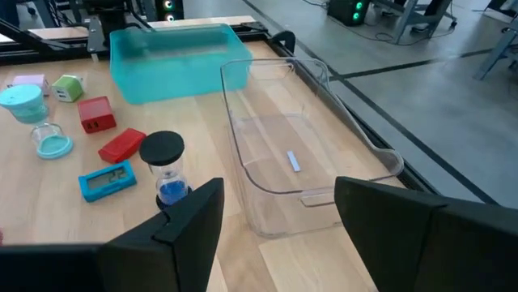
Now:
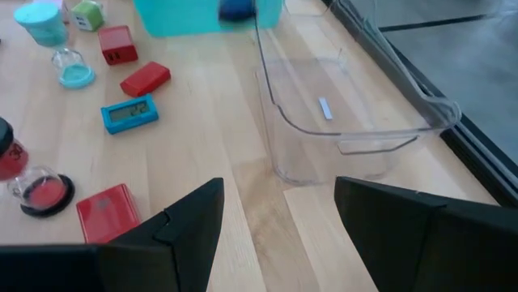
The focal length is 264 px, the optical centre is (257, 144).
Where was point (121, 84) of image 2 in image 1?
[99, 152]
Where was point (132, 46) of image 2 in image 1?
[110, 115]
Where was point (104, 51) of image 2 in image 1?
[83, 121]
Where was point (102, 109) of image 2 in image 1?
[79, 177]
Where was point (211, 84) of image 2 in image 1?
[186, 146]
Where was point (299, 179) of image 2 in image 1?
[273, 232]
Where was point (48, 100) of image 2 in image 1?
[24, 173]
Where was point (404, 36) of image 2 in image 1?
[367, 80]
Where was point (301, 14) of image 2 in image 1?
[267, 75]
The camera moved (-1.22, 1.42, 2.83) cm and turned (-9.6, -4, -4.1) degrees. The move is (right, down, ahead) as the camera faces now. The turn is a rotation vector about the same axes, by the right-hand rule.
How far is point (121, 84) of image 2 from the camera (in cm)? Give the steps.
Match in image 1: (99, 152)
Lens distortion: small
Corrected for the turn = (99, 152) rotated by (9.6, 4, 4.1) degrees = (123, 98)
Shift in y = 98 − 84 = 14 px
Pixels from centre = 98 − 144 = -46 px
Depth = (focal length × move down − pixels from centre × move ahead) ÷ shift = (264 × 1.42 − (-46) × 2.83) ÷ 14 = (374.88 − (-130.18)) ÷ 14 = 505.06 ÷ 14 = 36.1 cm
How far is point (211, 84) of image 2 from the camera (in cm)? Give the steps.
Match in image 1: (186, 146)
Lens distortion: small
Corrected for the turn = (186, 146) rotated by (9.6, 4, 4.1) degrees = (206, 97)
Shift in y = 97 − 84 = 13 px
Pixels from centre = 97 − 144 = -47 px
Depth = (focal length × move down − pixels from centre × move ahead) ÷ shift = (264 × 1.42 − (-47) × 2.83) ÷ 13 = (374.88 − (-133.01)) ÷ 13 = 507.89 ÷ 13 = 39.1 cm
